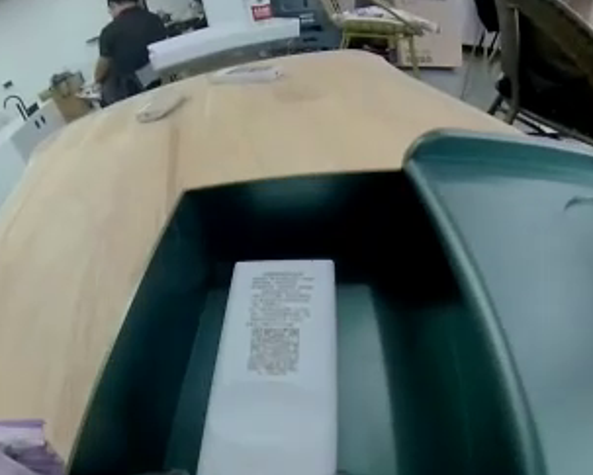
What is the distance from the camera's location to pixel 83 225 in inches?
10.09

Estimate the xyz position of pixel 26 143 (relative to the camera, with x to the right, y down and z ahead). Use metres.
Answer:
(-2.355, -1.031, 2.126)

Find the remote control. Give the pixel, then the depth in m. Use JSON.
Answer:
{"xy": [265, 452], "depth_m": 0.078}

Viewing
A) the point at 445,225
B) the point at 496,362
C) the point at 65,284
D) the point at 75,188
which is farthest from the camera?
the point at 75,188

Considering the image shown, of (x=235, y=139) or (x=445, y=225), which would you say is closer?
(x=445, y=225)

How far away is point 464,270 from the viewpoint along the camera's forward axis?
96 mm

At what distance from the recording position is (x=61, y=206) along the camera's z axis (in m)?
0.30

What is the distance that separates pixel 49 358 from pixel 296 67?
635mm

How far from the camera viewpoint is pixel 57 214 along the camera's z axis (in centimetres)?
28.4

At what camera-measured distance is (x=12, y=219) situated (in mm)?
303

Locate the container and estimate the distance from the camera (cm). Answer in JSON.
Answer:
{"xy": [139, 329], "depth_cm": 10.8}

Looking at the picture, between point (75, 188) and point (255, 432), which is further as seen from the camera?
point (75, 188)

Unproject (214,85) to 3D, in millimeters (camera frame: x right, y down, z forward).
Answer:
(-149, -301, 562)

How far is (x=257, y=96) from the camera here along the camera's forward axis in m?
0.47

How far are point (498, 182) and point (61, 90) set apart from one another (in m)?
5.18

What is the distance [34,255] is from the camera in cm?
23.5

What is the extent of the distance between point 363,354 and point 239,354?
0.08 metres

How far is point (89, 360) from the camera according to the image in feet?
0.47

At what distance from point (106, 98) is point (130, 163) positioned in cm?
225.2
